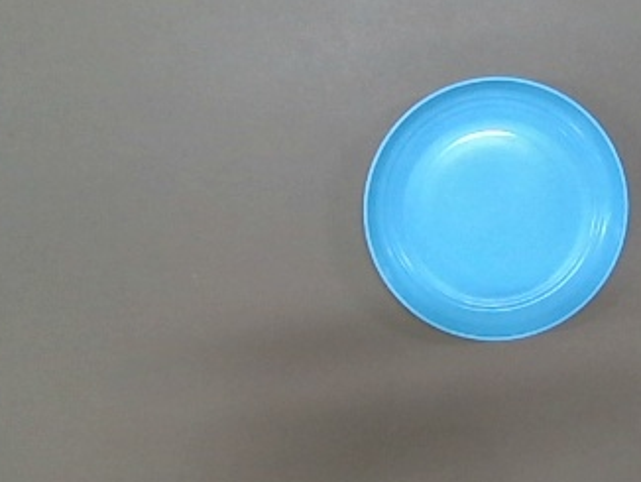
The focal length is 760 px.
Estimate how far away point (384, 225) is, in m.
0.576
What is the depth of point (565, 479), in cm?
62.7
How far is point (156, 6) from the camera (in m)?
0.568
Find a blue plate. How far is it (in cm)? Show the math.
Pixel: (496, 205)
Opposite edges: (402, 302), (588, 116)
Span in the image = sqrt((588 - 402)**2 + (302 - 116)**2) = 263 px
Physical span ~ 19.6 cm
Distance from the camera = focal length * physical span / span in the image = 760 * 19.6 / 263 = 56.6 cm
